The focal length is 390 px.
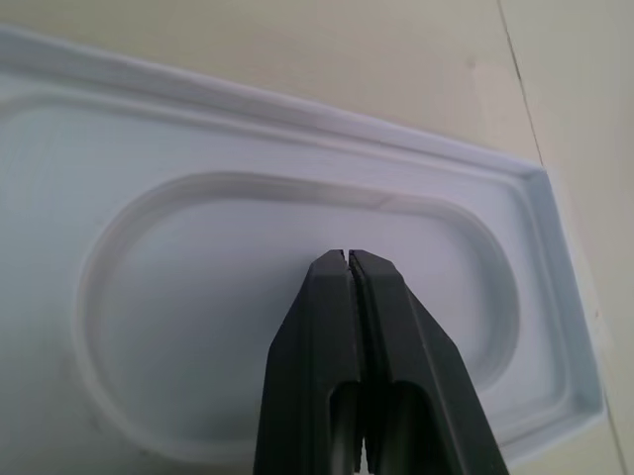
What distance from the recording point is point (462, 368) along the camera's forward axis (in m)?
0.062

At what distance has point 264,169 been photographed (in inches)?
3.92

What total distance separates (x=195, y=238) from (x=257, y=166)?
0.078 feet

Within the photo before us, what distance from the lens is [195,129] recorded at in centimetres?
9.4

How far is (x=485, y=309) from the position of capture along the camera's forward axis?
0.132 metres

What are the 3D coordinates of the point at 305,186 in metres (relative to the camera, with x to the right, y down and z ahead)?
(-0.002, -0.014, 0.104)

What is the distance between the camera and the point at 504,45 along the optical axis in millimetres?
217

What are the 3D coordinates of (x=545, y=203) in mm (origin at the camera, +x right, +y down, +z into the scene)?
(97, -14, 161)

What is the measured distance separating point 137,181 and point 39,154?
20 mm

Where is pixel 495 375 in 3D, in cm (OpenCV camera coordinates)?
(5.9, 4.4, 12.4)

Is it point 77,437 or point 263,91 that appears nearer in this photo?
point 77,437

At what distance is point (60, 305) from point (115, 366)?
0.016 metres

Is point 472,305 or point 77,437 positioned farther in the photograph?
point 472,305

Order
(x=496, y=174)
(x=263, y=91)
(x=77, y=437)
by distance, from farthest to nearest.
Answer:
(x=496, y=174) > (x=263, y=91) > (x=77, y=437)

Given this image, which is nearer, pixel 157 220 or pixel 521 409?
pixel 157 220

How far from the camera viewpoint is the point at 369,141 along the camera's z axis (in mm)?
122

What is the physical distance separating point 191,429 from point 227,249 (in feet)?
0.131

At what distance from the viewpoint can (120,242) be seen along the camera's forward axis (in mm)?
82

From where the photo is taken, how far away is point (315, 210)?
10.6 centimetres

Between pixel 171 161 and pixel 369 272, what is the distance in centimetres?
5.1

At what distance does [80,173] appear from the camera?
8.2 cm

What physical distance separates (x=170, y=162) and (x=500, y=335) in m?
0.117

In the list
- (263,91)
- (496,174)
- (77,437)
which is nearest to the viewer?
(77,437)
